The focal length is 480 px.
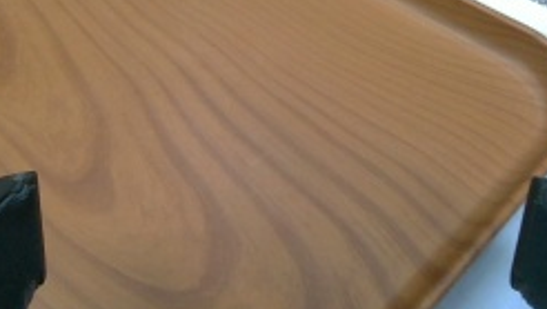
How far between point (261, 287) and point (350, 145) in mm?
56

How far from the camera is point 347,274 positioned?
0.448 ft

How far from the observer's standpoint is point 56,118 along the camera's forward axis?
16.7 cm

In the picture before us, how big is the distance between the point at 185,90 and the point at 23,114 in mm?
60

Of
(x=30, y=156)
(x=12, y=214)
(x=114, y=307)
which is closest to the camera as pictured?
(x=12, y=214)

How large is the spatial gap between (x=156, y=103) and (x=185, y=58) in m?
0.02

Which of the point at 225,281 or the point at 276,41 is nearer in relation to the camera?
the point at 225,281

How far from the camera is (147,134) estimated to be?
0.16 metres

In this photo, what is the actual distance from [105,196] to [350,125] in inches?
3.30

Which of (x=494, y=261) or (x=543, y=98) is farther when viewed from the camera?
(x=543, y=98)

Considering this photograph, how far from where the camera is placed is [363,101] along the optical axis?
0.17 m

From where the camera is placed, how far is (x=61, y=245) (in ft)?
0.46

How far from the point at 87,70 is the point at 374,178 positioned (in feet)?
0.37

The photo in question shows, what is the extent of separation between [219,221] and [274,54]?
0.07 m

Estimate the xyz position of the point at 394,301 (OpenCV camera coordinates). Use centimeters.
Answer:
(3.2, 3.9, 13.3)

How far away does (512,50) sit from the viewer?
181 mm

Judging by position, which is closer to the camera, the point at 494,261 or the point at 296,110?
the point at 494,261

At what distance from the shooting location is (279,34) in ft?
0.62

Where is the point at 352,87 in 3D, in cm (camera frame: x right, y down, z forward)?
(2.8, -2.4, 17.5)

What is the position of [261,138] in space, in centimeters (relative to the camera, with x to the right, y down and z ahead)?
(-0.5, -0.5, 16.3)

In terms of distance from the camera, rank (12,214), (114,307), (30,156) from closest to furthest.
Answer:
1. (12,214)
2. (114,307)
3. (30,156)

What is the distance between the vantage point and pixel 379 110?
169 millimetres

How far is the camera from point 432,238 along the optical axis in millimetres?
142
